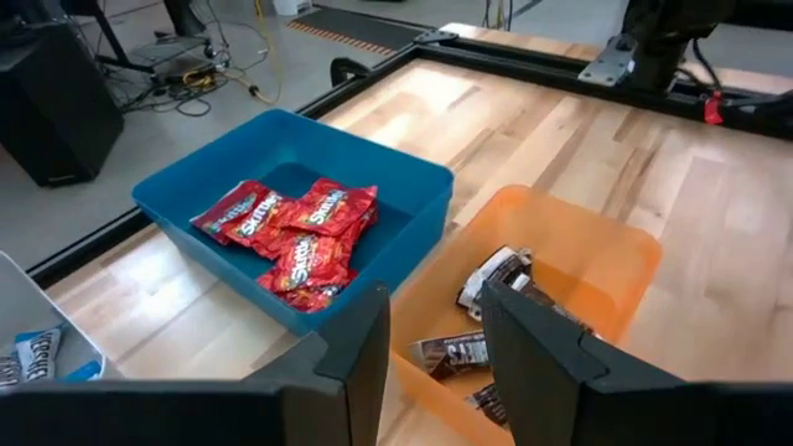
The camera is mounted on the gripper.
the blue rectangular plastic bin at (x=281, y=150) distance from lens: 49 centimetres
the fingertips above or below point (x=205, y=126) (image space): Below
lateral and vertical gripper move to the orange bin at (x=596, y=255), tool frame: Right by 15 centimetres, down by 8 centimetres
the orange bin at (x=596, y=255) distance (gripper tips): 27 centimetres
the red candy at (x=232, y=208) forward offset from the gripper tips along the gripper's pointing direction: 31 centimetres
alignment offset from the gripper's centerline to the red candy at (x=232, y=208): Left by 19 centimetres, down by 7 centimetres
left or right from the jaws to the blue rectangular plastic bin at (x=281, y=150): Left
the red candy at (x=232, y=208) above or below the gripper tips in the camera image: Above
